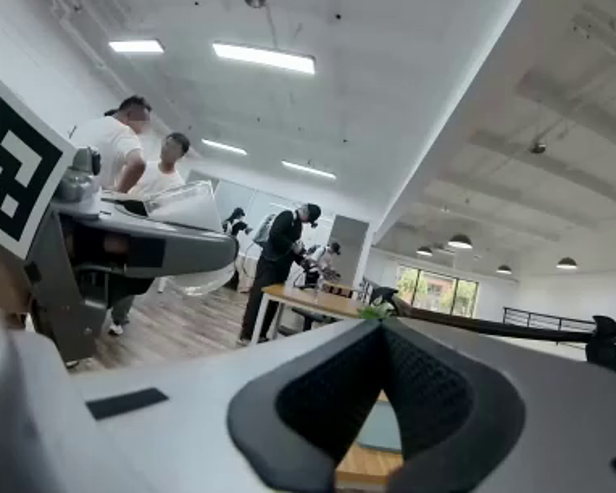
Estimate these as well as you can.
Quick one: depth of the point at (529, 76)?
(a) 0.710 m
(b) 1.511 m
b

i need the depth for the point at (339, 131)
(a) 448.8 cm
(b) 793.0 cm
a

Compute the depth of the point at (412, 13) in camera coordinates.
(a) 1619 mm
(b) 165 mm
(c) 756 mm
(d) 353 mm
a

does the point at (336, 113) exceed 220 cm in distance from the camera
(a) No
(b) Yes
b

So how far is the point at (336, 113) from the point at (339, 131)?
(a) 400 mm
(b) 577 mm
b

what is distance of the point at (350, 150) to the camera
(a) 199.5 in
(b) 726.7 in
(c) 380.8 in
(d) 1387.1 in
a

